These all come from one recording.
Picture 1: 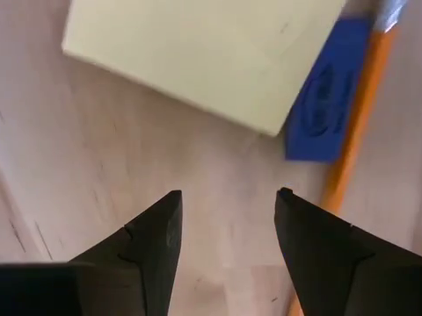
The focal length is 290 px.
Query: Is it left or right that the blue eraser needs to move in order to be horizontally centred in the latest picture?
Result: Left.
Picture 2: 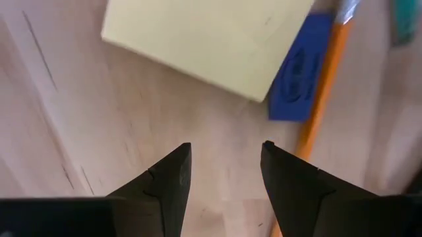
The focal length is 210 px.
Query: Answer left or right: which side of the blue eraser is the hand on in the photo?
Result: Left.
